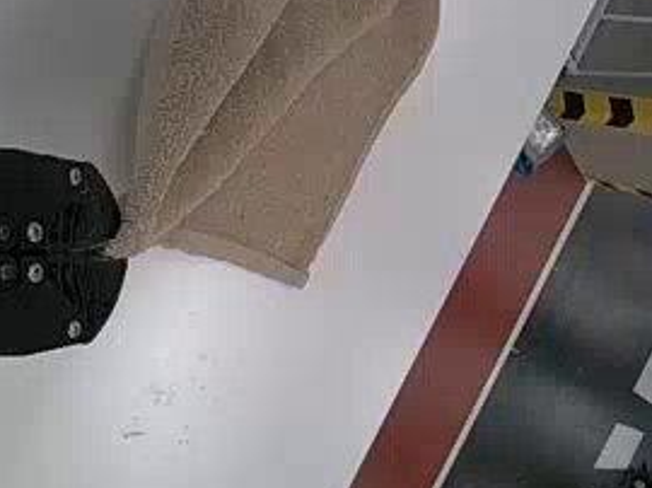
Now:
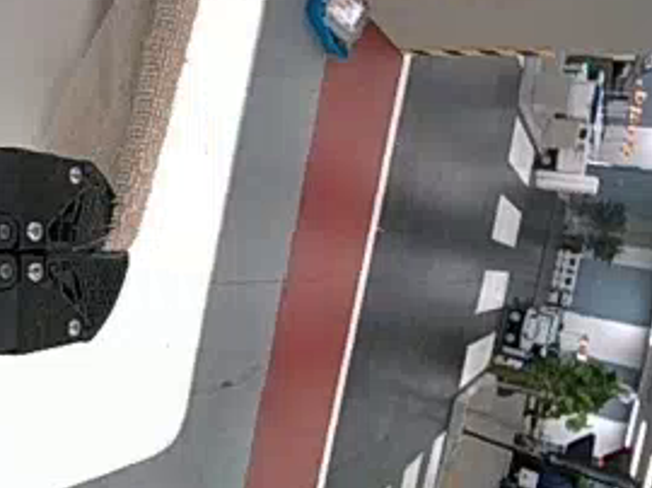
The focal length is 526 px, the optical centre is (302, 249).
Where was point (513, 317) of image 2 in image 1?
[636, 486]
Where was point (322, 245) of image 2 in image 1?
[452, 352]
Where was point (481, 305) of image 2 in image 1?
[602, 460]
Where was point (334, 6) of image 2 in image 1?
[530, 126]
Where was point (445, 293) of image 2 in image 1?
[563, 434]
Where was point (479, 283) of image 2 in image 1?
[605, 435]
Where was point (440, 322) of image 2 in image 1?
[550, 465]
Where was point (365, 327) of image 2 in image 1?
[471, 447]
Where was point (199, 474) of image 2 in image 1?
out of view
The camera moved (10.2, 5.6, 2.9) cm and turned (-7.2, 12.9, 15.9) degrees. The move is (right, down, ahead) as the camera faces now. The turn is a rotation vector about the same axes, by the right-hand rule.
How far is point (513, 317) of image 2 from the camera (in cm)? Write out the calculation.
In image 1: (636, 486)
Lens distortion: small
With the camera's turn undone = (636, 486) rotated by (7.2, -12.9, -15.9) degrees = (516, 320)
Parallax in x = 516 - 513 = 3 px, too small to triangulate
Estimated depth ~ 890.0 cm
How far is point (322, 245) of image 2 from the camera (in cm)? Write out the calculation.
In image 1: (452, 352)
Lens distortion: small
With the camera's turn undone = (452, 352) rotated by (7.2, -12.9, -15.9) degrees = (342, 256)
Parallax in x = 342 - 322 = 20 px
Pixels from centre = 342 - 302 = 40 px
Depth = (focal length * move right - pixels from centre * move ahead) / parallax = (526 * 10.2 - 40 * 2.9) / 20 = (5365.2 - 116) / 20 = 5249.2 / 20 = 262.5 cm
